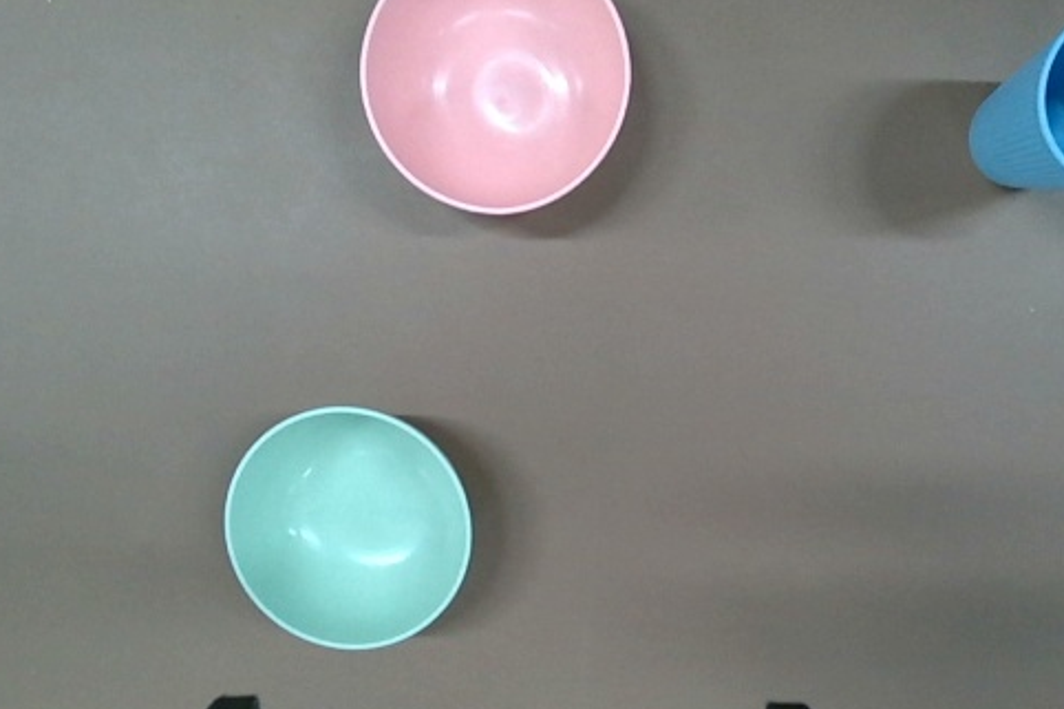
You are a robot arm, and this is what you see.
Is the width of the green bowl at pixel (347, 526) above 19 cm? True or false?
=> False.
